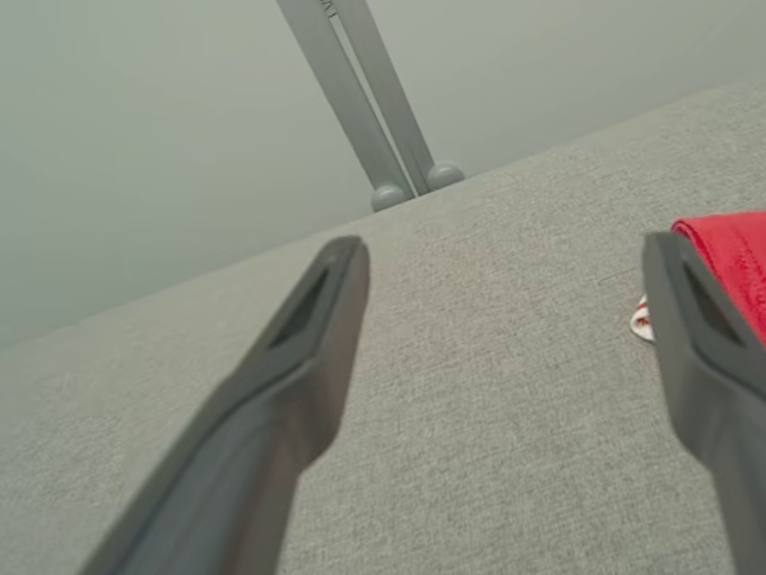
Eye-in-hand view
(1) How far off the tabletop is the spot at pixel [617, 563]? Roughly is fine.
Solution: It's 0 mm up.
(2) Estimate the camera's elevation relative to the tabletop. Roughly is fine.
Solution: The camera is at 206 mm.
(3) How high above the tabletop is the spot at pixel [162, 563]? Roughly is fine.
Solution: Its height is 159 mm.
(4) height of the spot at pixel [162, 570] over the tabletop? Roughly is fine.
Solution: It's 159 mm up.
